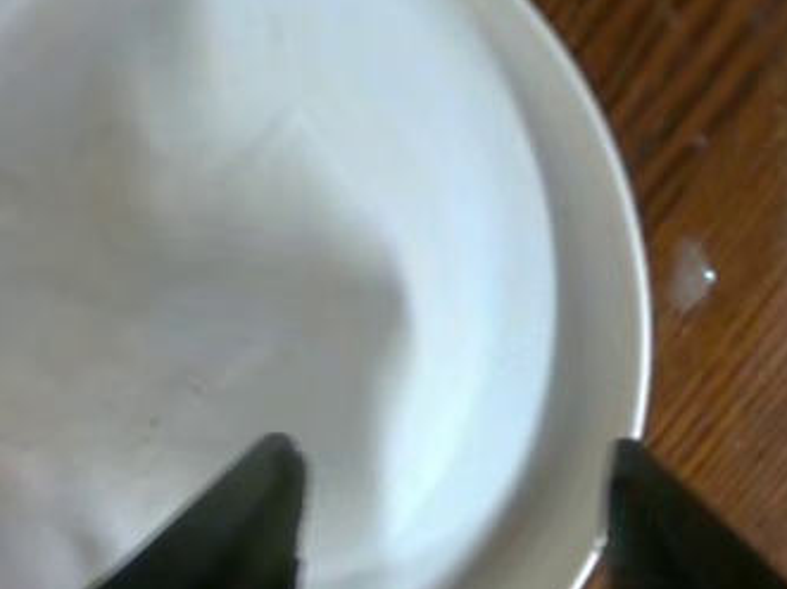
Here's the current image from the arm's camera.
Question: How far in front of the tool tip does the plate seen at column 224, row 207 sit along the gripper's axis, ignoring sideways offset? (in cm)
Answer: approx. 7.9 cm

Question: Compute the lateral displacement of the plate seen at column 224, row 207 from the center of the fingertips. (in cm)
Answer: left by 4.9 cm

